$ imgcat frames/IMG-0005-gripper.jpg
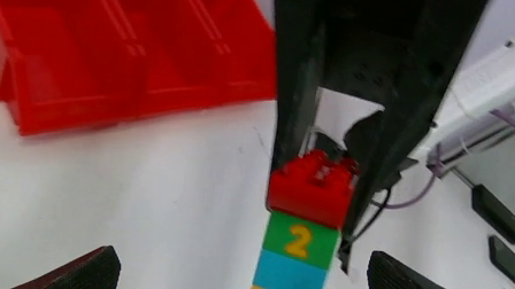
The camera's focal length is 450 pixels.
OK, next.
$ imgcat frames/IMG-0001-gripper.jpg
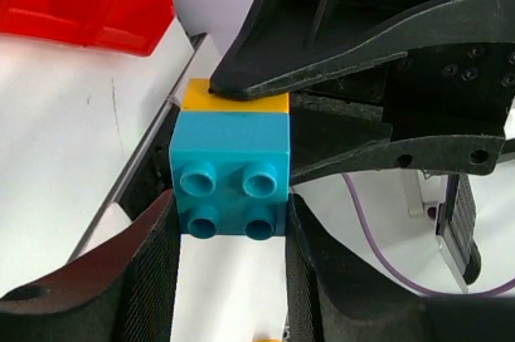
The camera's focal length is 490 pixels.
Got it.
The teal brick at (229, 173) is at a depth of 0.127 m.
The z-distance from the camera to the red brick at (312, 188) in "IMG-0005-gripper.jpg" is 0.184 m.
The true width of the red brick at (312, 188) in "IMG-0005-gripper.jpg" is 0.034 m.
